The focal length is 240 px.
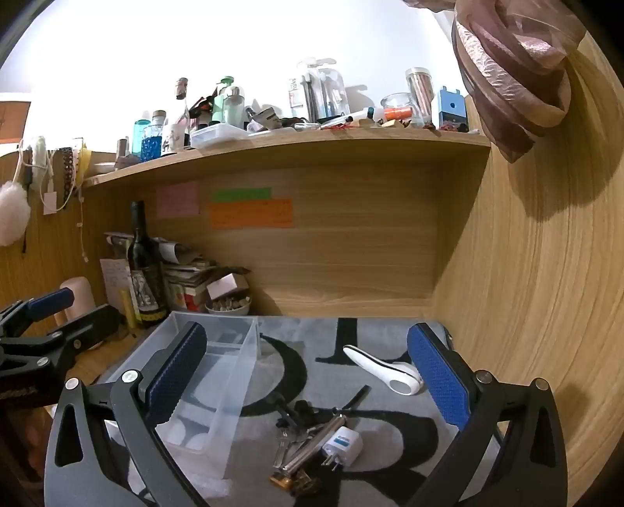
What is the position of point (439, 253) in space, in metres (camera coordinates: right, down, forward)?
(0.279, -0.014, 0.447)

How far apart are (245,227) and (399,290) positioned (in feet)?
1.220

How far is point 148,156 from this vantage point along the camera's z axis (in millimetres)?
341

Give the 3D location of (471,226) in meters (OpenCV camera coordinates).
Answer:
(0.256, -0.052, 0.306)

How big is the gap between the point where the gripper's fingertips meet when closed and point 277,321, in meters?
0.385

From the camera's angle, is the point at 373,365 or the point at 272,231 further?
the point at 272,231

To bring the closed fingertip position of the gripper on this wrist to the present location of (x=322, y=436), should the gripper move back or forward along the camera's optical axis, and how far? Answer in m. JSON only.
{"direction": "forward", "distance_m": 0.080}

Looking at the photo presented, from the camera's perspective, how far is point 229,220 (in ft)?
1.752

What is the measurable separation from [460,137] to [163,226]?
676 mm

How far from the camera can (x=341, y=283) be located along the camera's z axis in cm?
52.5

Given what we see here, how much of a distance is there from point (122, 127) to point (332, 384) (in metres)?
0.931

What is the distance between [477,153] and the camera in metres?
0.257

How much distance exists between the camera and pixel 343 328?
1.523ft

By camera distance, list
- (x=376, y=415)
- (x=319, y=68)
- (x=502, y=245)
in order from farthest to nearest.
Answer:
(x=319, y=68) > (x=376, y=415) > (x=502, y=245)

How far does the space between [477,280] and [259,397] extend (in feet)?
1.168

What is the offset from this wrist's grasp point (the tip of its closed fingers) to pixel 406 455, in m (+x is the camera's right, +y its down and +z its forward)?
(0.110, 0.178, 0.053)

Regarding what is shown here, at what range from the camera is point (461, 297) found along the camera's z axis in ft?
1.111

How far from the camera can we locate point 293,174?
1.585ft

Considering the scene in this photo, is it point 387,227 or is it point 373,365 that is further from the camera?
point 387,227

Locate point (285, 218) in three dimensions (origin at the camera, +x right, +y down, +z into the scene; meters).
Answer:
(-0.043, -0.090, 0.511)

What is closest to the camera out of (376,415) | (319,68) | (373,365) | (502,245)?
(502,245)

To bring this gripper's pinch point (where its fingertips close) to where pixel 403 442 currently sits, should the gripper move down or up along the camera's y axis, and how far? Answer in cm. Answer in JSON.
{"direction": "down", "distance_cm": 17.3}

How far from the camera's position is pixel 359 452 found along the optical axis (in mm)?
191

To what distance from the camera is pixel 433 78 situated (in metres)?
0.338

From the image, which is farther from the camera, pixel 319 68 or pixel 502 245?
pixel 319 68

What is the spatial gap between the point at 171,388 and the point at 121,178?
1.505ft

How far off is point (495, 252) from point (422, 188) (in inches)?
9.60
